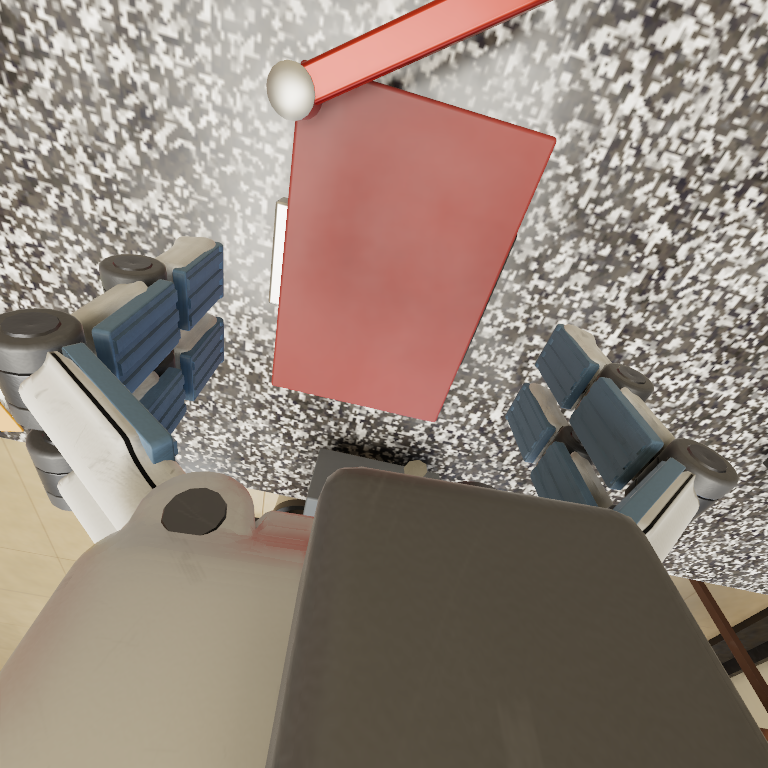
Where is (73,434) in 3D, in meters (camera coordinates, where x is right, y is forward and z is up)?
(-0.051, 0.063, -0.008)

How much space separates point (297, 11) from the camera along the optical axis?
21.2 centimetres

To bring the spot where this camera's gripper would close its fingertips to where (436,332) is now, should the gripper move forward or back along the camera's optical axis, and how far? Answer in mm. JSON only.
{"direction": "forward", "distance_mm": 87}

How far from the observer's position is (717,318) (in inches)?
11.72

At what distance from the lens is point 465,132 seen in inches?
6.95

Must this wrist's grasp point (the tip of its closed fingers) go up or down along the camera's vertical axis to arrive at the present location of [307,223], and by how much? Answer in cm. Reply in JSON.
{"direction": "up", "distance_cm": 6.8}

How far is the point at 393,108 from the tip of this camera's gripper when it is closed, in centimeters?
11.0

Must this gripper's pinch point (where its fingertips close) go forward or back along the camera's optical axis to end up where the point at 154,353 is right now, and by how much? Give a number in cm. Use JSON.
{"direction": "back", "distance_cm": 5.3}

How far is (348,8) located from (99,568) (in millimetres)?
281

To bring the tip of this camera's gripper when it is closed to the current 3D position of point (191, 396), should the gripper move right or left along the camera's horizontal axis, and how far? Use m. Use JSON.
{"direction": "left", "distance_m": 0.065}

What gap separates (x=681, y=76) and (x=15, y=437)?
654mm

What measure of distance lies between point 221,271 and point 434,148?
0.119m

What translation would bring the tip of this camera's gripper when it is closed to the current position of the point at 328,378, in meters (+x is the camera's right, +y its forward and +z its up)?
(-0.038, 0.112, -0.013)

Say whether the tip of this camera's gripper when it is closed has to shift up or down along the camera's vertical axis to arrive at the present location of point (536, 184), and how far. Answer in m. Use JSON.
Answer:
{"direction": "up", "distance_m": 0.080}

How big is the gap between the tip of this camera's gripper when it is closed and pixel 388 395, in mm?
120

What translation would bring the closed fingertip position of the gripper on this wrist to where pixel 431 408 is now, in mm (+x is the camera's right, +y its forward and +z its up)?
(33, 122, -34)

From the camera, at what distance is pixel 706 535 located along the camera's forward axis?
1.475 ft

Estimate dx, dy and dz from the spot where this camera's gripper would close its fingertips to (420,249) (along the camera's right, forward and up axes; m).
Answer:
(0.020, 0.059, 0.056)

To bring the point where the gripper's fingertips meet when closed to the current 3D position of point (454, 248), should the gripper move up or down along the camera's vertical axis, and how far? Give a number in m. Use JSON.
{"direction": "up", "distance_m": 0.056}

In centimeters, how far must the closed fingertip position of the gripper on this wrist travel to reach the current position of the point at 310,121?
11.4
